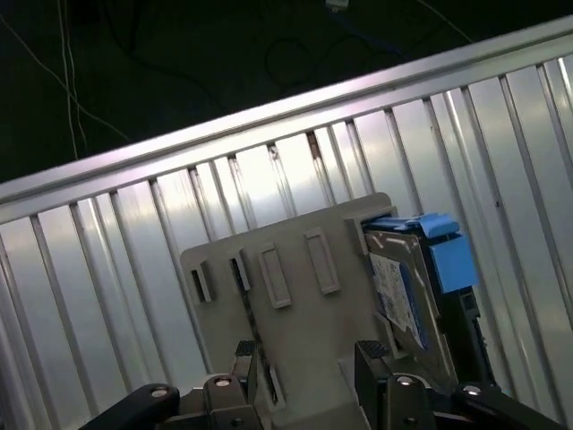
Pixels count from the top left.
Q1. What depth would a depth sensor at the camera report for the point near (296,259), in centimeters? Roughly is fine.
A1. 34

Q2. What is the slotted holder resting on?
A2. It is on a ridged, silvery metal surface.

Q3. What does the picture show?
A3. A black gripper is over a grey slotted holder with a hard drive-like device in it, on a ridged metal surface.

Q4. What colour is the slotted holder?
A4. The slotted holder is grey.

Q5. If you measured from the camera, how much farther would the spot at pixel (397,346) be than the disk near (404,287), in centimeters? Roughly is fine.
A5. 7

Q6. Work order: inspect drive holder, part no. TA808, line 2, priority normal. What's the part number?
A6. TA808

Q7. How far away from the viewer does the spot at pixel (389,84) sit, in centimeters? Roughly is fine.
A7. 35

